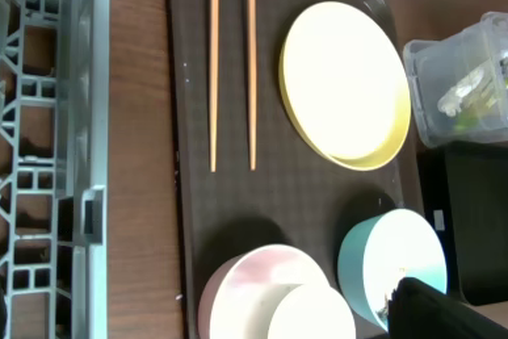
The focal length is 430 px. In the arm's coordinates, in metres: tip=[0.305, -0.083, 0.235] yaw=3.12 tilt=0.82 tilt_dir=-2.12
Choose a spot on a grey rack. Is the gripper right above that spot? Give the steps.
Grey rack: at (66, 178)
Where the gripper would land: (38, 260)
Offset right in the image ≈ 0.008 m
Offset up in the image ≈ 0.054 m
Image right, in the arm's axes = (cos(yaw), sin(yaw)) = (cos(3.12), sin(3.12)) = (-1.000, 0.022)
Image up, in the arm's axes = (-sin(yaw), cos(yaw)) = (-0.022, -1.000)
Move = offset right · image right + offset up · image up = 0.008 · (-1.000, 0.022) + 0.054 · (-0.022, -1.000) = (-0.009, -0.054) m
New position = tip + move = (0.305, -0.083) + (-0.009, -0.054) = (0.296, -0.137) m
Distance to move = √((-0.009)² + (-0.054)²) = 0.055 m
Lined up (within 0.02 m)? 0.055 ≥ 0.02, so no
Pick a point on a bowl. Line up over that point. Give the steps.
Bowl: at (393, 250)
Where the gripper would land: (38, 260)
Offset right in the image ≈ 0.333 m
Offset up in the image ≈ 0.008 m
Image right, in the arm's axes = (cos(yaw), sin(yaw)) = (cos(3.12), sin(3.12)) = (-1.000, 0.022)
Image up, in the arm's axes = (-sin(yaw), cos(yaw)) = (-0.022, -1.000)
Move = offset right · image right + offset up · image up = 0.333 · (-1.000, 0.022) + 0.008 · (-0.022, -1.000) = (-0.333, -0.001) m
New position = tip + move = (0.305, -0.083) + (-0.333, -0.001) = (-0.028, -0.084) m
Distance to move = √((-0.333)² + (-0.001)²) = 0.333 m
Lined up to begin with (within 0.02 m)? 0.333 ≥ 0.02, so no
